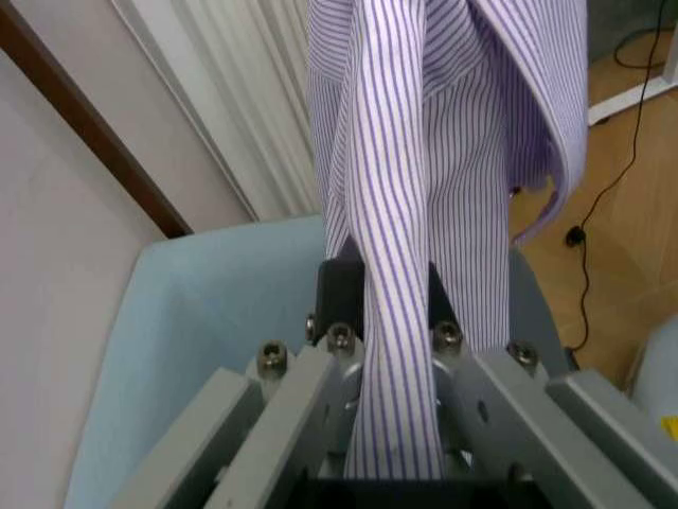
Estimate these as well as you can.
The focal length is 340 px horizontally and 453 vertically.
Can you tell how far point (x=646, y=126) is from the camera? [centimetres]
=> Point (x=646, y=126) is at a depth of 116.3 cm.
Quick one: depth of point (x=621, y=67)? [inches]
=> The estimated depth of point (x=621, y=67) from the camera is 51.6 in.
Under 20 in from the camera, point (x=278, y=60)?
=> No.
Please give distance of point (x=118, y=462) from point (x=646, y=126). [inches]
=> Measured point to point, point (x=118, y=462) and point (x=646, y=126) are 64.2 in apart.
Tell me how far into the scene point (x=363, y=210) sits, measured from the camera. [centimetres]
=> In this image, the depth of point (x=363, y=210) is roughly 10.8 cm.
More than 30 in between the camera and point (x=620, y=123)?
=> Yes.
